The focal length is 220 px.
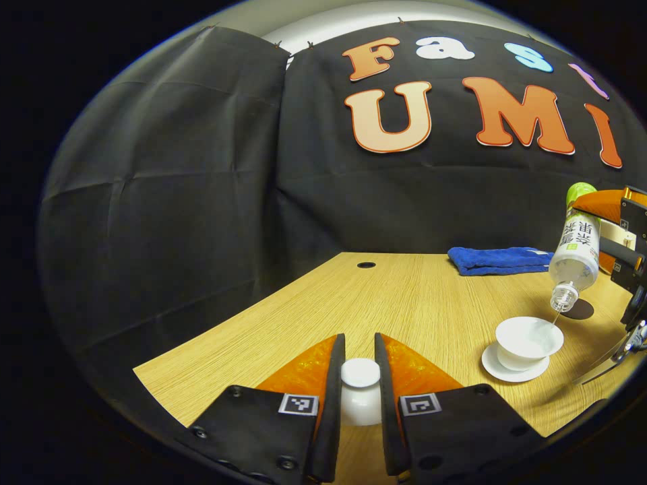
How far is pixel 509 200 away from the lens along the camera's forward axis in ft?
1.596

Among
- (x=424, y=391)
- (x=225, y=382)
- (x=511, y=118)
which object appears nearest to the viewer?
(x=424, y=391)

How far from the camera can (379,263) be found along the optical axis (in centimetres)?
68.6

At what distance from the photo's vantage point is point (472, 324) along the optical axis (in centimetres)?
27.4

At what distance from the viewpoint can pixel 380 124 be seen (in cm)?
67.0

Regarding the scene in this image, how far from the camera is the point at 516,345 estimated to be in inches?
5.21

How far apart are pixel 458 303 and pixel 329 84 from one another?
1057 mm

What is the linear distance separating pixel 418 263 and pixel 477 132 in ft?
1.799

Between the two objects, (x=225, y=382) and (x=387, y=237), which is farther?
(x=387, y=237)

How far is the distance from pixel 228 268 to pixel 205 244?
0.112m

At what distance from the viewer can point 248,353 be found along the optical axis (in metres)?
0.264

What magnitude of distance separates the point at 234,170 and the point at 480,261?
2.612 feet

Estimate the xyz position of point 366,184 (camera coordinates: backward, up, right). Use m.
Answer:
(-0.748, 0.239, 0.151)

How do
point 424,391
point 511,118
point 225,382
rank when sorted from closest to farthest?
1. point 424,391
2. point 225,382
3. point 511,118

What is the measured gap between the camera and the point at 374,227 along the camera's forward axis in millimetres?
772

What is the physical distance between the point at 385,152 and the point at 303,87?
572 millimetres

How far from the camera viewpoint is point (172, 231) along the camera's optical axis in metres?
0.484

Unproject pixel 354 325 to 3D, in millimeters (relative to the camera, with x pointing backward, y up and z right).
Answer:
(-341, -162, 49)

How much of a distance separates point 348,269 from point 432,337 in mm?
403

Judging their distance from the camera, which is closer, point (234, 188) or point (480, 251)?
point (480, 251)

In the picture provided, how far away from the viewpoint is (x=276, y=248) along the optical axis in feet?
2.788

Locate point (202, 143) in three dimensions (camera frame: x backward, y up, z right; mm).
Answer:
(-521, 340, -385)

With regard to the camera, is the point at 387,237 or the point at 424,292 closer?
the point at 424,292
